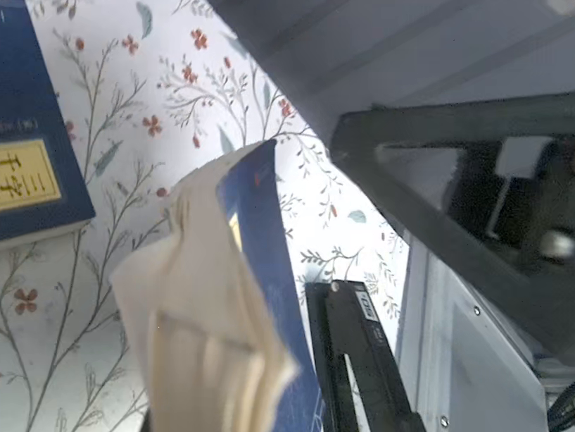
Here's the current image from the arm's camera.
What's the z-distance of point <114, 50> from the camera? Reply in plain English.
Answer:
Around 28.1 cm.
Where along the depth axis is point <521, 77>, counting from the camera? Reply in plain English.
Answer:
Depth: 42.5 cm.
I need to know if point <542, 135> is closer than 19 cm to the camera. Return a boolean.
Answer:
True
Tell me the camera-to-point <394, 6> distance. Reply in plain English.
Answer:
The depth is 40.6 cm.
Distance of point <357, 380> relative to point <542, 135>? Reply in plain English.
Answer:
About 23.3 cm, straight-line.
